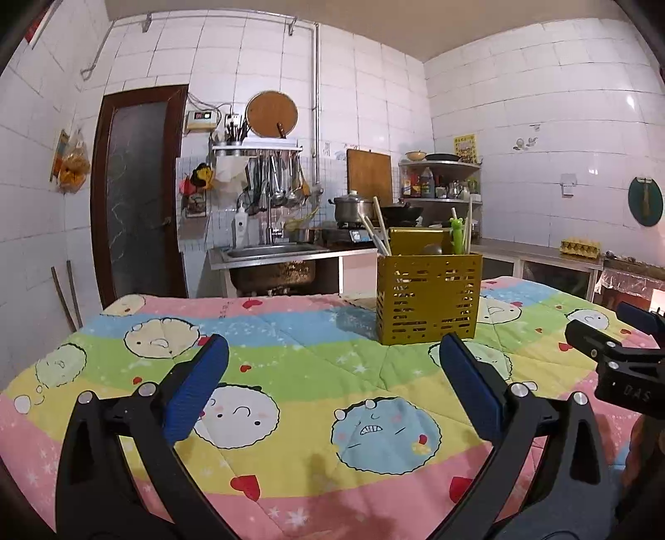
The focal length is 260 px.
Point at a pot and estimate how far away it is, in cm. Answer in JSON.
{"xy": [352, 207], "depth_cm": 149.7}
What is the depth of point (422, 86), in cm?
214.1
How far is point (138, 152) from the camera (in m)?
1.17
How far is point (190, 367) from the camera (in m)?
0.08
